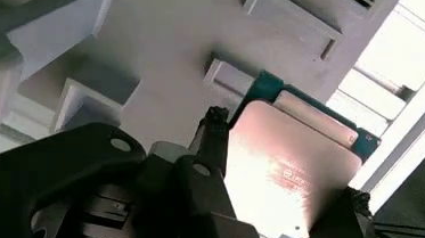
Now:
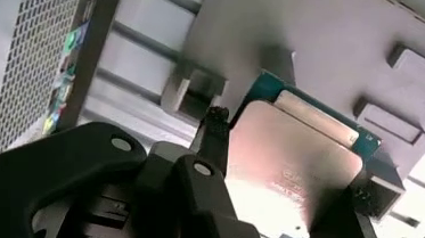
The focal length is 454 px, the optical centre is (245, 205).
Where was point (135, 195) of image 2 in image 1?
on the gripper
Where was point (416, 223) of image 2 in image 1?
hidden
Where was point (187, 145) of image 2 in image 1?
[2, 111]
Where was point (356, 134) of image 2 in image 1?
moved
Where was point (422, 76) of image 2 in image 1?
[286, 25]
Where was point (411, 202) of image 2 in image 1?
hidden
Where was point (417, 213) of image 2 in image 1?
hidden
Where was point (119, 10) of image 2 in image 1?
out of view
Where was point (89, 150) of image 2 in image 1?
on the gripper
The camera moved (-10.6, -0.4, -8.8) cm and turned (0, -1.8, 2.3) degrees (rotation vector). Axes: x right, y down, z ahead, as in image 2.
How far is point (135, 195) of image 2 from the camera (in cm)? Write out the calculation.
Same point in image 1: it moves with the camera, so can't triangulate
Depth by eye: about 10.6 cm
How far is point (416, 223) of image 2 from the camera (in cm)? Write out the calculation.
Same point in image 1: hidden, so can't triangulate
Depth by eye: about 43.7 cm
